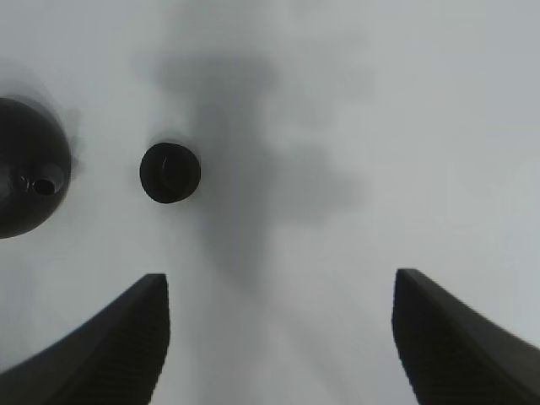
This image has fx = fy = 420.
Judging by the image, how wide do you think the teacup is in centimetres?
roughly 4.4cm
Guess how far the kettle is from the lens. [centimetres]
I'd estimate 29.1cm.
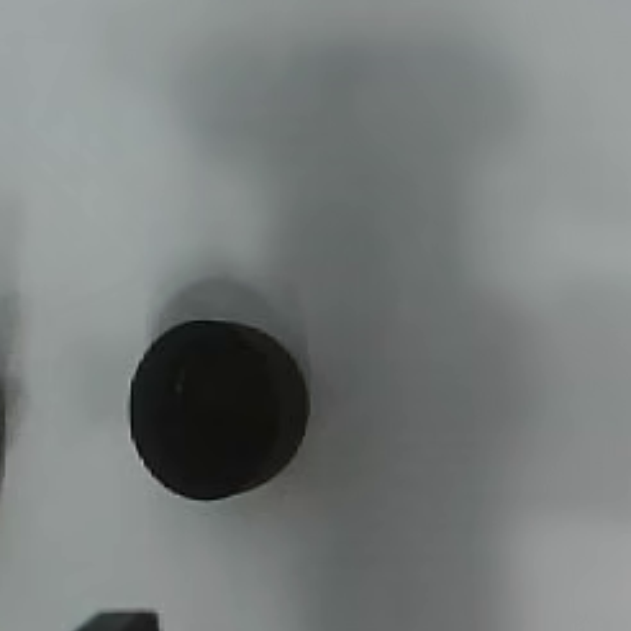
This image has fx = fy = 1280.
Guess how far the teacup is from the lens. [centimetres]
I'd estimate 32.3cm.
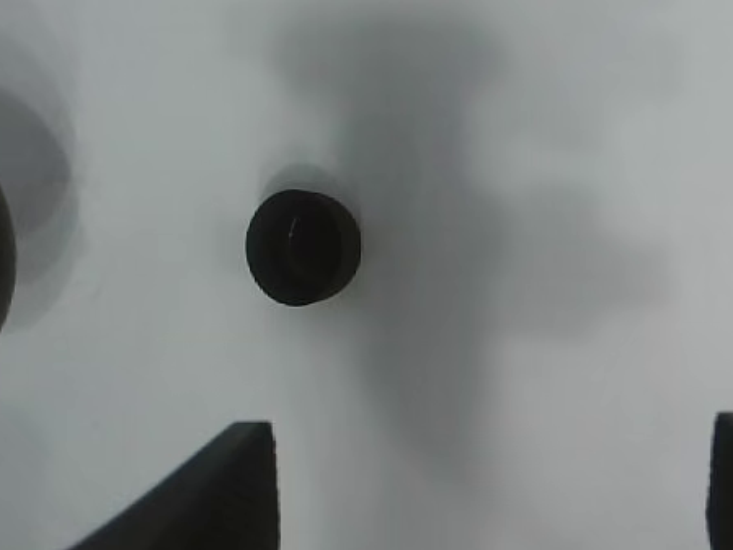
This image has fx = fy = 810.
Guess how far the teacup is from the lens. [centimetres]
I'd estimate 31.7cm.
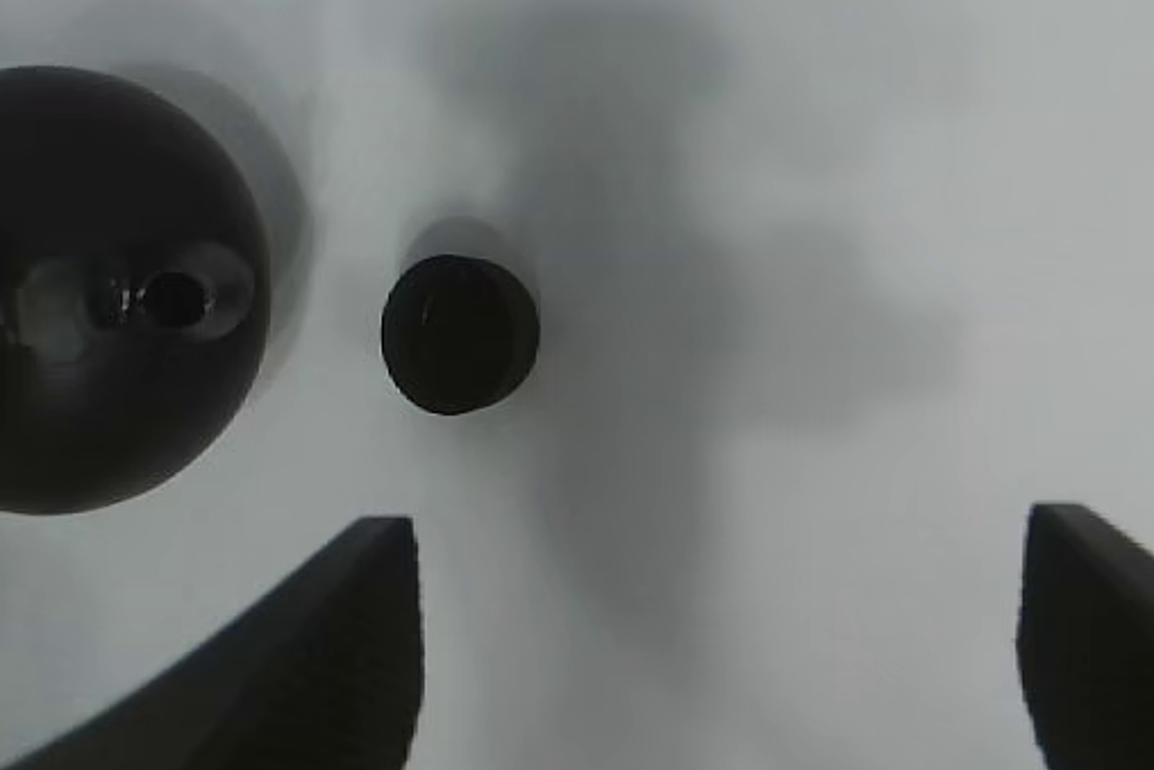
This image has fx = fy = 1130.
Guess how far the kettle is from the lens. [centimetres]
I'd estimate 29.3cm.
